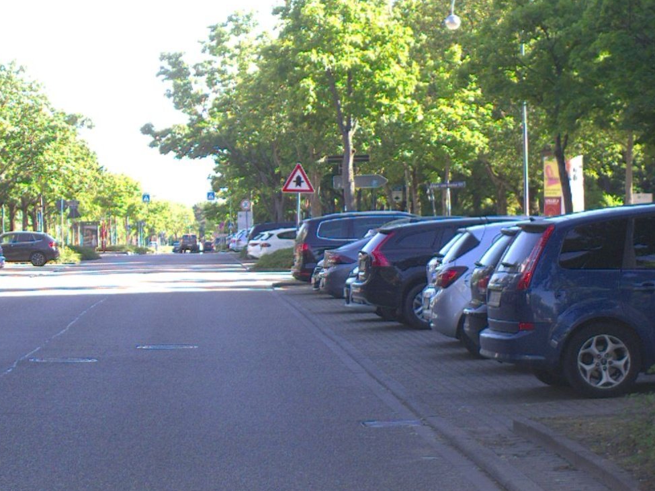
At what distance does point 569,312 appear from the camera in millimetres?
19027

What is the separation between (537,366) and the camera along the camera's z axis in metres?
19.2

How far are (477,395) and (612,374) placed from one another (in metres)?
1.60

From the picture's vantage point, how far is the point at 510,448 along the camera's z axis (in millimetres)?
15709

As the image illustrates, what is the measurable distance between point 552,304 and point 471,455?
3674mm

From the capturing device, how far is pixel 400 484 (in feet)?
45.0

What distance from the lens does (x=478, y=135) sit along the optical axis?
79584mm

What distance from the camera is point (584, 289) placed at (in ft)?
62.7

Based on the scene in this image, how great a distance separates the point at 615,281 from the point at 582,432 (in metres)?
3.79

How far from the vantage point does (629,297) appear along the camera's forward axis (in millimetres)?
19059

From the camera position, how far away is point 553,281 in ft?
62.7

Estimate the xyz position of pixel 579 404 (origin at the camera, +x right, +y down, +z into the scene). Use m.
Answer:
(2.06, 1.29, 18.95)

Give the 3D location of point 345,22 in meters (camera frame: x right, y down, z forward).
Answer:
(0.47, -5.65, 58.81)

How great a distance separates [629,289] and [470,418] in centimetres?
186

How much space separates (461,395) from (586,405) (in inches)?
70.1

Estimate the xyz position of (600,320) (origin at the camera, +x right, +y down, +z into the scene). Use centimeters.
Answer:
(224, 61, 1903)

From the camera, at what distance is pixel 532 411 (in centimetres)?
1849
